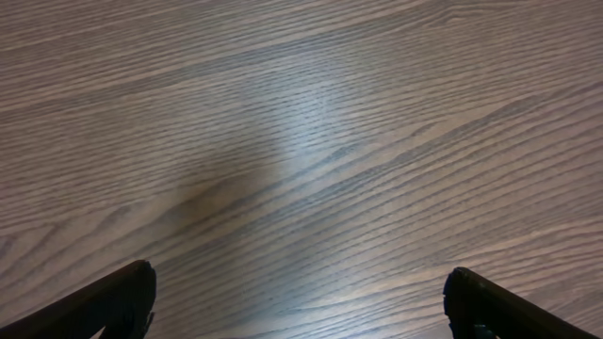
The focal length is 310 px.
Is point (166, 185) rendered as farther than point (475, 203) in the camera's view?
No

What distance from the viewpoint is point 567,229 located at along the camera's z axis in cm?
28.0

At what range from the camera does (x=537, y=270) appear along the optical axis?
0.28m

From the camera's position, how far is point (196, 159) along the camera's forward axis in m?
0.24

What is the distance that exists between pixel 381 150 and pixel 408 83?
6.1cm

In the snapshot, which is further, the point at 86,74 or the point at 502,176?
the point at 502,176

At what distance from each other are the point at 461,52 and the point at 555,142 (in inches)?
4.76

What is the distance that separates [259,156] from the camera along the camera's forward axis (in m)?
0.25

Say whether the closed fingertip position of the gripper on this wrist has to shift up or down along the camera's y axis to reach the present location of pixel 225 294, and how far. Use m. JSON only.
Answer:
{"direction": "down", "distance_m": 0.067}

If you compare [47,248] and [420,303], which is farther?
[420,303]

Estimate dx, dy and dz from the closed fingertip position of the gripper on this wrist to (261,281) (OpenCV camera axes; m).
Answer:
(-0.033, 0.057, 0.156)

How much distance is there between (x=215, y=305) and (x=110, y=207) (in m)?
0.11

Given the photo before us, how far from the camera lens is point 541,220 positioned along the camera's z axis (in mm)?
276

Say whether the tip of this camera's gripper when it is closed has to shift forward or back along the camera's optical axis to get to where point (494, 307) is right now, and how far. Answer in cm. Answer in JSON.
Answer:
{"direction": "back", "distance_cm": 2.2}

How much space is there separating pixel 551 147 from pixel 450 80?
0.11 metres

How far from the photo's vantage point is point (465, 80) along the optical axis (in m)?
0.26

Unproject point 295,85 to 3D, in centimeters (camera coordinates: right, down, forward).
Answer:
(-0.6, -6.9, 24.7)

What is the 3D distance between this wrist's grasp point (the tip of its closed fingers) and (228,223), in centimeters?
16.3

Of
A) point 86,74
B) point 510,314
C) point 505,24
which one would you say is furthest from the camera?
point 505,24

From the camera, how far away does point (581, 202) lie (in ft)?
0.92

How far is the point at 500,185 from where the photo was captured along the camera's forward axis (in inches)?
10.64

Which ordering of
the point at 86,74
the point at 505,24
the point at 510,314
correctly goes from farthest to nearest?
the point at 505,24 > the point at 86,74 > the point at 510,314

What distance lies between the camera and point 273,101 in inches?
9.67

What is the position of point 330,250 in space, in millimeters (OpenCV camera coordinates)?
(23, 66, 256)

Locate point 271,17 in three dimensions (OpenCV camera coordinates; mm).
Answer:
(-25, -122, 242)

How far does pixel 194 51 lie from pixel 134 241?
15.7cm

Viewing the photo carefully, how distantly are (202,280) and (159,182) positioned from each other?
8.6 centimetres
